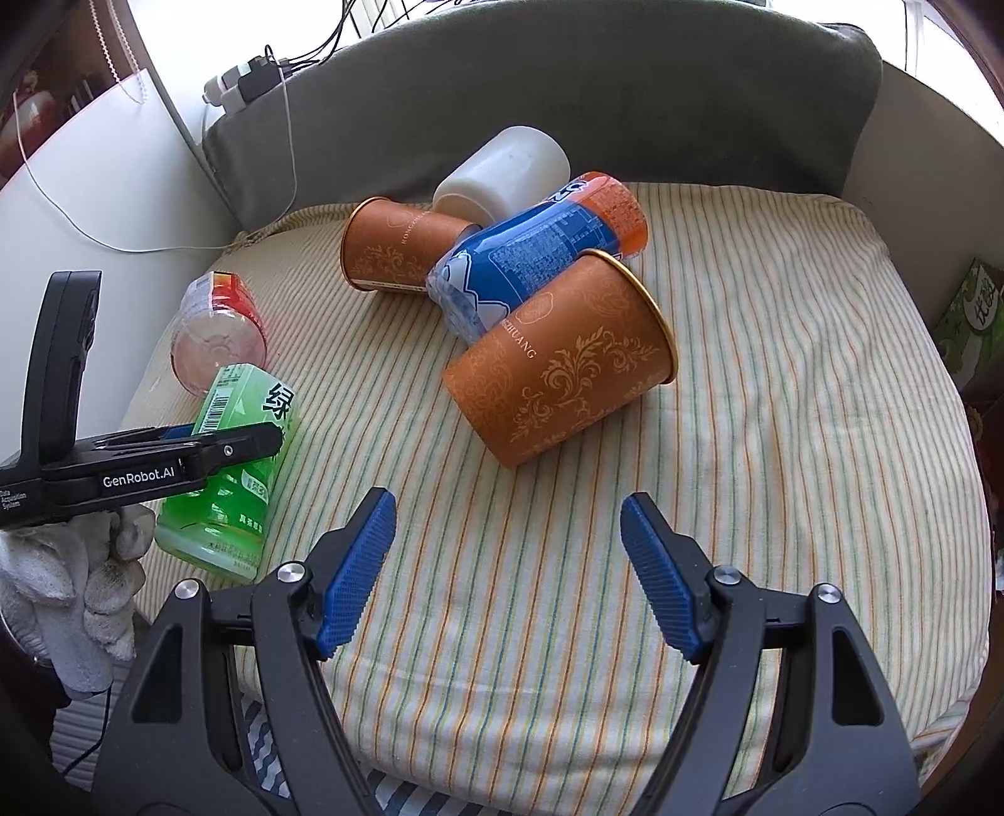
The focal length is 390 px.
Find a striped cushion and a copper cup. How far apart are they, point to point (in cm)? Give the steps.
Striped cushion: at (507, 673), depth ≈ 13.0 cm
Copper cup: at (590, 341), depth ≈ 14.0 cm
Offset in the image plane ≈ 13.8 cm
Depth offset = 14.0 − 13.0 = 1.0 cm
Straight-line distance = √(offset in the image plane² + depth offset²) = √(13.8² + 1.0²) = 13.8 cm
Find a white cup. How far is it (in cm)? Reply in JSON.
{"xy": [521, 166], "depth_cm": 23.5}
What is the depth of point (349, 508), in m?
0.19
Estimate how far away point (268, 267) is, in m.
0.37
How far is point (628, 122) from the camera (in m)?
0.28
